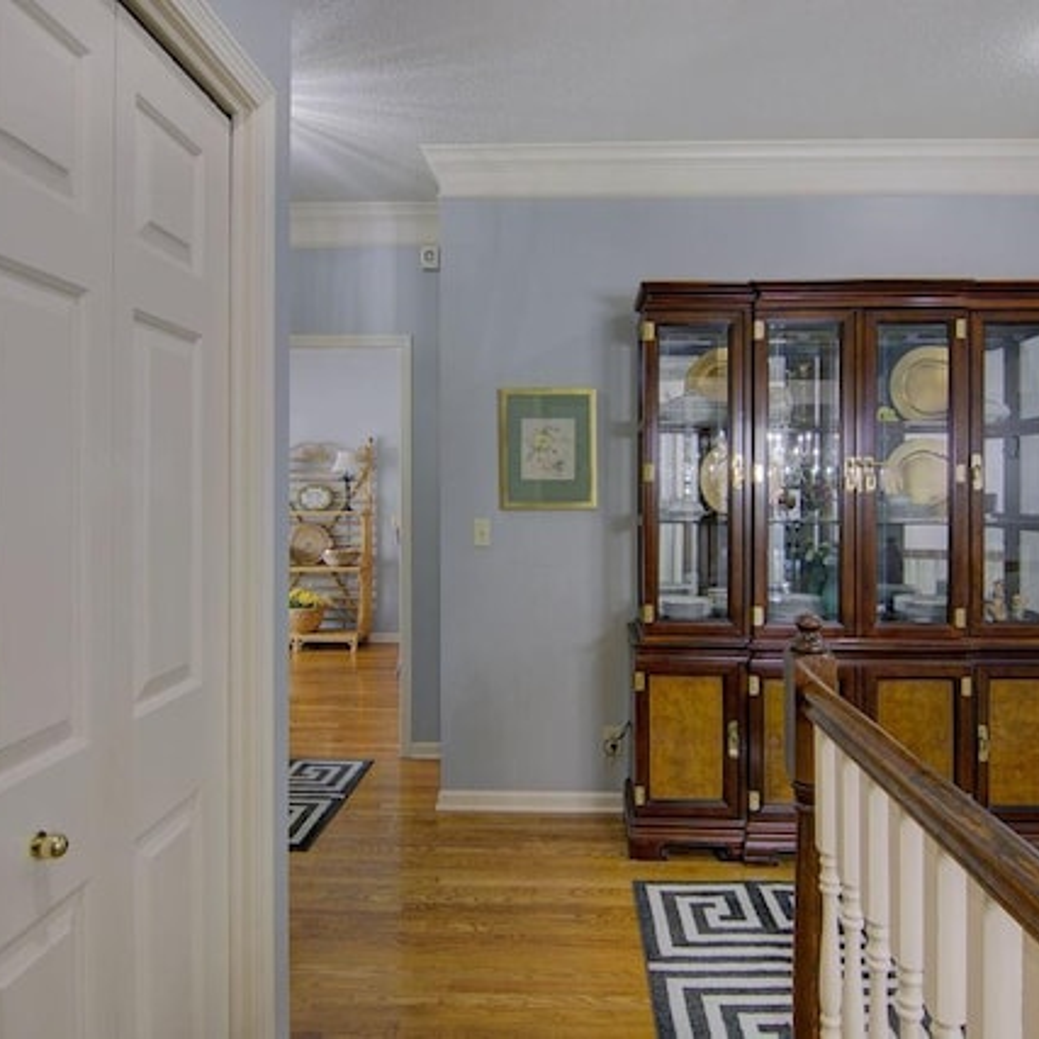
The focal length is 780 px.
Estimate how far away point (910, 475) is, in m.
2.94
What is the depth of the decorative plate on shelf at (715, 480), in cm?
296.9
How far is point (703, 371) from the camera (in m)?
2.96
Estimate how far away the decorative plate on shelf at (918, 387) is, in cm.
292.4
